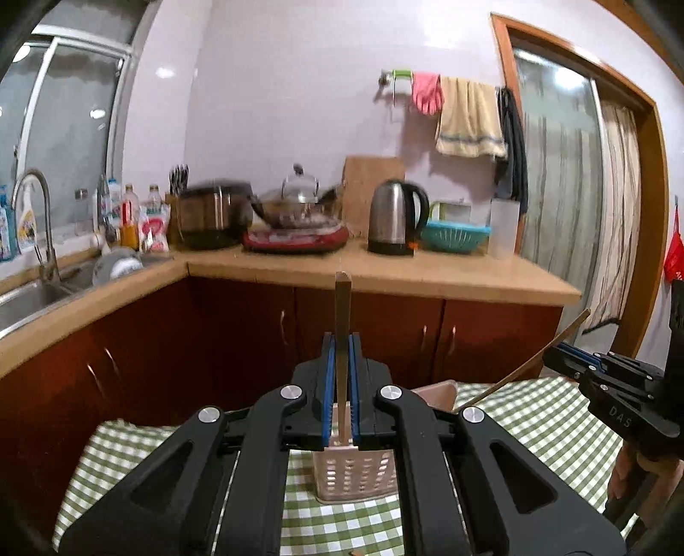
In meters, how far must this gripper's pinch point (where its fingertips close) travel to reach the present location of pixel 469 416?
0.08

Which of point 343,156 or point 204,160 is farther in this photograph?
point 204,160

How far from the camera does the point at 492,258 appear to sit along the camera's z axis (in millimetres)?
823

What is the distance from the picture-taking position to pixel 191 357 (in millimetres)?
719

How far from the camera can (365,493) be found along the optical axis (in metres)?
0.25

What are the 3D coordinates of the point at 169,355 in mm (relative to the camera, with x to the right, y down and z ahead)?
(-498, 227, 614)

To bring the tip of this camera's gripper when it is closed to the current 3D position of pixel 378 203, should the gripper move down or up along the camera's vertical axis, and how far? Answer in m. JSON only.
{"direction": "up", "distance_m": 0.255}

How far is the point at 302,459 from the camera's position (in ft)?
1.05

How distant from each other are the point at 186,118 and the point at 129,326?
1302 millimetres

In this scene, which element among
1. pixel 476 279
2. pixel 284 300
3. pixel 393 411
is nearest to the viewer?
pixel 393 411

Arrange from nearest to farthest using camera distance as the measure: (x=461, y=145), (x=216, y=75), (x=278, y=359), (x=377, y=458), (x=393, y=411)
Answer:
(x=393, y=411) < (x=377, y=458) < (x=278, y=359) < (x=461, y=145) < (x=216, y=75)

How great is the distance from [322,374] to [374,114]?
1179 millimetres

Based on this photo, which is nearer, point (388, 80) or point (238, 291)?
point (238, 291)

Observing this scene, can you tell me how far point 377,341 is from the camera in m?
0.65

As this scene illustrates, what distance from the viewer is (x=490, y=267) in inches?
27.54

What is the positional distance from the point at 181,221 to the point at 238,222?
0.694ft

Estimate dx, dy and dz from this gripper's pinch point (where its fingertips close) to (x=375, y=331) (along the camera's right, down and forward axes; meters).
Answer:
(0.083, 0.102, 0.507)

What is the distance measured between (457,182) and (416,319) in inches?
28.09

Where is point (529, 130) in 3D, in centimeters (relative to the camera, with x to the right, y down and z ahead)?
(107.4, -83.5, 105.0)

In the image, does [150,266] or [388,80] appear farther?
[388,80]

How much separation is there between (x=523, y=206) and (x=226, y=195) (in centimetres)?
113.0

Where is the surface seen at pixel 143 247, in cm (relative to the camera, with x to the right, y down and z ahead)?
(-74.7, -10.8, 78.0)

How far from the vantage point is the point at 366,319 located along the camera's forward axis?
0.63 meters

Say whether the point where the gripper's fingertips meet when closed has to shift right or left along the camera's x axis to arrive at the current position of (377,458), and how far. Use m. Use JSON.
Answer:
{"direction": "right", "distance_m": 0.037}

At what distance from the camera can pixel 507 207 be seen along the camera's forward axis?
77.9 cm

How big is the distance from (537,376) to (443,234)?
554mm

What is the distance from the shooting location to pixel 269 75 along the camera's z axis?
1.01 metres
